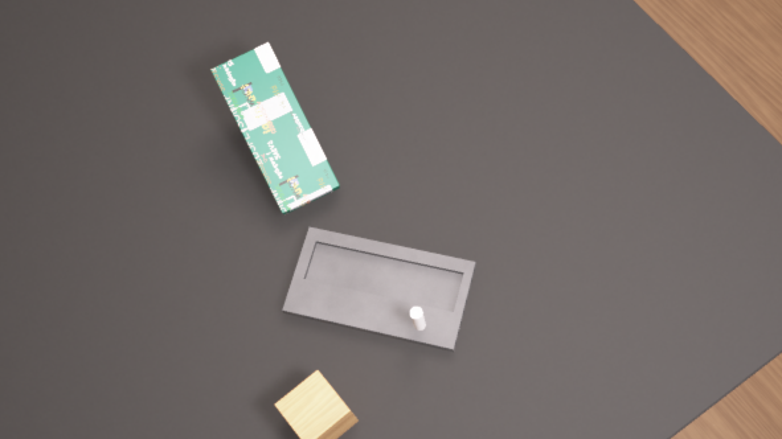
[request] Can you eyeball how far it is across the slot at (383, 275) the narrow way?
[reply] 5 cm
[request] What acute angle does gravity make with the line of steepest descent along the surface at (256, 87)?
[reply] 69°
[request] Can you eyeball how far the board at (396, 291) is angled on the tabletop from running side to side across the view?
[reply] 15°
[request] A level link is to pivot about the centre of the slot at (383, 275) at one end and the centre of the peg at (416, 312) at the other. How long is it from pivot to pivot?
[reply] 7 cm
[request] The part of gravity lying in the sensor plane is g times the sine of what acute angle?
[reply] 25°
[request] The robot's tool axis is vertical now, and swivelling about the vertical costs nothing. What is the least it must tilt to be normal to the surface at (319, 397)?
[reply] 0°
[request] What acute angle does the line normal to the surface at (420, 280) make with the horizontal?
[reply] 90°
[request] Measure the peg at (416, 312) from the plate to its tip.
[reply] 4 cm
